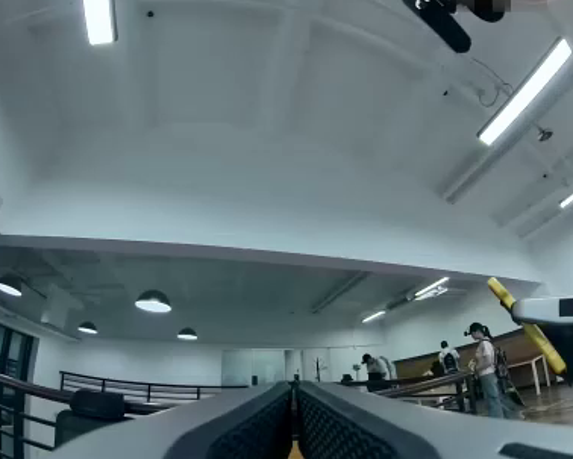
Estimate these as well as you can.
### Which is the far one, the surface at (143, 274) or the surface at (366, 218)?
The surface at (143, 274)

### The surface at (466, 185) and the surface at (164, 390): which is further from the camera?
The surface at (164, 390)

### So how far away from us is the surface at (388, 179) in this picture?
303 centimeters

